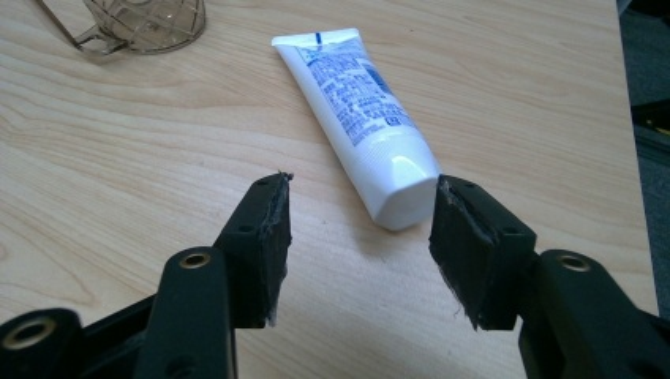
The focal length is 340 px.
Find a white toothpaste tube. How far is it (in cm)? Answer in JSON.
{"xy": [392, 168], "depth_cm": 14.1}
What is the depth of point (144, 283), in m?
0.149
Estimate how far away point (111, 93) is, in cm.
21.0
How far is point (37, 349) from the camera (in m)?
0.052
